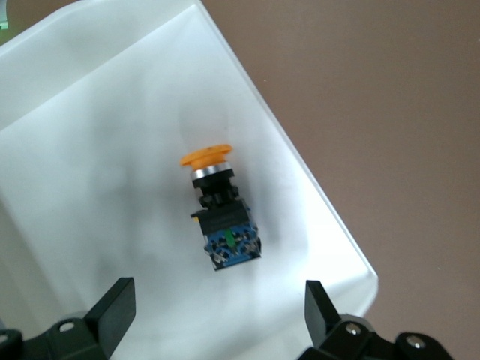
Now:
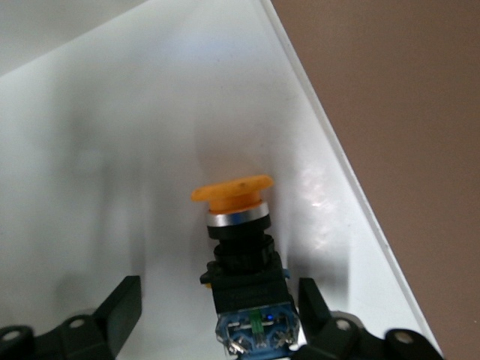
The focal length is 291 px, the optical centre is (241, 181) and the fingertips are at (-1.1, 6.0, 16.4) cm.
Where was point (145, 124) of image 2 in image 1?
[145, 125]
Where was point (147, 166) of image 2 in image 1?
[151, 153]
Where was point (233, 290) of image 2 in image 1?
[212, 219]
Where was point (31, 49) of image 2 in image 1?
[64, 81]
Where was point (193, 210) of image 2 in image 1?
[184, 175]
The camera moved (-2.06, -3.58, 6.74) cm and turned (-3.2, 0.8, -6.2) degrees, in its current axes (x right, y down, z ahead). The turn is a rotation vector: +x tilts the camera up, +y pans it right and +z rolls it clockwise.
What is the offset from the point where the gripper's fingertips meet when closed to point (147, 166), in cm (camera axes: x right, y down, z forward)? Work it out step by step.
In image 1: (151, 153)
Lens distortion: small
Without the rotation = (151, 153) rotated by (3.2, -0.8, 6.2) degrees = (150, 126)
Shift in y = 126 - 166 = -40 px
Pixels from centre = 126 - 181 = -55 px
Depth = (focal length × move down - pixels from centre × move ahead) / shift = (291 × (-3.58) - (-55) × 6.74) / (-40) = (-1041.78 - (-370.7)) / (-40) = -671.08 / (-40) = 16.8 cm
Right of the camera = (x - centre x) × depth / focal length = (147 - 241) × 16.8 / 291 = -5.4 cm
Down from the camera = (y - centre y) × depth / focal length = (166 - 181) × 16.8 / 291 = -0.9 cm
From the fingertips = (right, down, depth) - fingertips = (-5.4, -0.9, 16.8) - (-1.1, 6.0, 16.4) = (-4.3, -6.9, 0.4) cm
Is that point where the fingertips would close? no
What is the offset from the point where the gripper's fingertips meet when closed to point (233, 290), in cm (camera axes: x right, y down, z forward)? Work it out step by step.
In image 1: (212, 219)
Lens distortion: small
Without the rotation = (212, 219) rotated by (3.2, -0.8, 6.2) degrees = (205, 199)
Shift in y = 199 - 290 = -91 px
Pixels from centre = 199 - 181 = 18 px
Depth = (focal length × move down - pixels from centre × move ahead) / shift = (291 × (-3.58) - 18 × 6.74) / (-91) = (-1041.78 - 121.32) / (-91) = -1163.1 / (-91) = 12.8 cm
Right of the camera = (x - centre x) × depth / focal length = (233 - 241) × 12.8 / 291 = -0.4 cm
Down from the camera = (y - centre y) × depth / focal length = (290 - 181) × 12.8 / 291 = 4.8 cm
From the fingertips = (right, down, depth) - fingertips = (-0.4, 4.8, 12.8) - (-1.1, 6.0, 16.4) = (0.7, -1.2, -3.6) cm
Is that point where the fingertips would close? maybe
